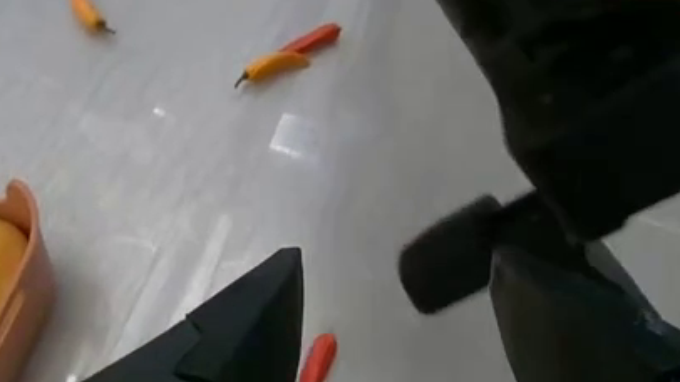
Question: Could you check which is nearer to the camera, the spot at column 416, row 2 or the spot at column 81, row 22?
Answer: The nearer one is the spot at column 81, row 22.

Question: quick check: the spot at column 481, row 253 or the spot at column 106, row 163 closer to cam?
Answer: Pretty sure it's the spot at column 481, row 253.

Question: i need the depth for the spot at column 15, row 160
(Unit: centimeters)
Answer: Approximately 35 cm.

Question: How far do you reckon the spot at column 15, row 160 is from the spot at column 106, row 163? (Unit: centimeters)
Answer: approx 6 cm

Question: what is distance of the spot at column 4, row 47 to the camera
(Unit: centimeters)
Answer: 39 cm.

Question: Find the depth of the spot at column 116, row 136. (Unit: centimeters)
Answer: 37 cm from the camera.

